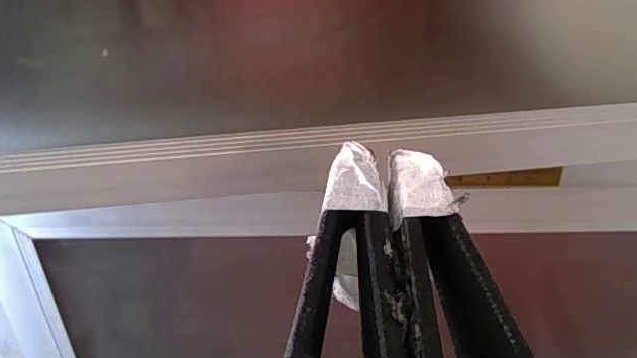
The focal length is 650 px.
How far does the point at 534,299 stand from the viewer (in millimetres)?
431

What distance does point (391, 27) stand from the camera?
1.104 ft

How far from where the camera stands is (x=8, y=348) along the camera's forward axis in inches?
17.91

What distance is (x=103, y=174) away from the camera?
1.207 ft

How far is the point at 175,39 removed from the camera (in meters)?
0.341

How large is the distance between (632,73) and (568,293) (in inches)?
6.21

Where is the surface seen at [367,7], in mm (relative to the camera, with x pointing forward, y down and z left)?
(330, -87, -25)

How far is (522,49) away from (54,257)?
1.010 feet

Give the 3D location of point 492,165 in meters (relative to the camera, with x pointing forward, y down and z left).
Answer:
(0.356, -0.007, -0.095)

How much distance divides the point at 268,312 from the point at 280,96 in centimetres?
15.8

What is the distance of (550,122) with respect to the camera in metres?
0.351

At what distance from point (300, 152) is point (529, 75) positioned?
131 millimetres

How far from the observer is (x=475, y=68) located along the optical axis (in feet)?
1.140

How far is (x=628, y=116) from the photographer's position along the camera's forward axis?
1.145 feet
